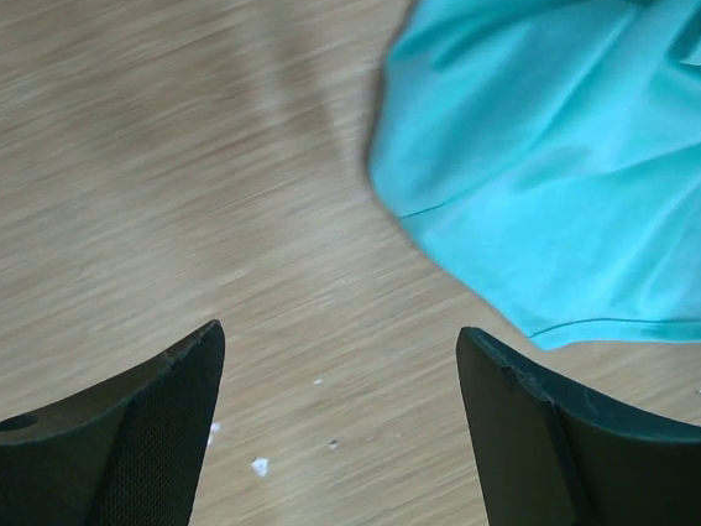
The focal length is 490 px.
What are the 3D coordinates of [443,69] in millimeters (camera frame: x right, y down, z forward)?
(38, -79, 198)

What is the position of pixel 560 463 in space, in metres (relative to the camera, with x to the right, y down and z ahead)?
(0.034, 0.033, 0.078)

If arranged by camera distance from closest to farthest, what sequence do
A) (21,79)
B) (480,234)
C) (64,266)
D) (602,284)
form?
(21,79), (64,266), (480,234), (602,284)

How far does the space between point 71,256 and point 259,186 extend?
0.298ft

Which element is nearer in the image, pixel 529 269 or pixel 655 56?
pixel 655 56

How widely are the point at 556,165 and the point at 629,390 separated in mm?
228

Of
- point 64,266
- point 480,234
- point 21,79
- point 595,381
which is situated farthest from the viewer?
point 595,381

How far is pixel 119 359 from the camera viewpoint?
24.7 centimetres

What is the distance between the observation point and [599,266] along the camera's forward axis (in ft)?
0.927

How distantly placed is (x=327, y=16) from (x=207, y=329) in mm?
142

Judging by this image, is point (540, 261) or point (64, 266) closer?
point (64, 266)

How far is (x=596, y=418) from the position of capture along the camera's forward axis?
75 millimetres

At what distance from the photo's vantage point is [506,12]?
20.7 centimetres

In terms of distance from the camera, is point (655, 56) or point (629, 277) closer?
point (655, 56)

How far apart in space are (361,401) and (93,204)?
0.184 m

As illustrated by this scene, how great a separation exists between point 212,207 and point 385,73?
99 millimetres

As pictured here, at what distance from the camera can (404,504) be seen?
352mm

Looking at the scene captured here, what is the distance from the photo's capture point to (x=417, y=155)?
215 millimetres

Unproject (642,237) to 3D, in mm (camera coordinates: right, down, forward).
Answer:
(168, -15, 277)

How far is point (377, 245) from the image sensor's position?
255 millimetres

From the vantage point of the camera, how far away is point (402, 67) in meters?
0.206

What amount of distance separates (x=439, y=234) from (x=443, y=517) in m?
0.244

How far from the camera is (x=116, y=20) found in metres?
0.186
